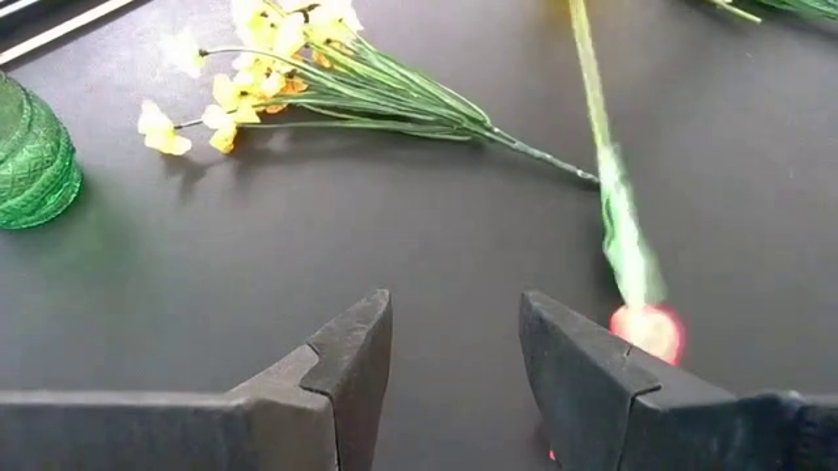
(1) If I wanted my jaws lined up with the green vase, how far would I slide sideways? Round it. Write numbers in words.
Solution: left: twenty-one centimetres
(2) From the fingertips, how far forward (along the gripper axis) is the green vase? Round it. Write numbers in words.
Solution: twelve centimetres
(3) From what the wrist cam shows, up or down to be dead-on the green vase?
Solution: up
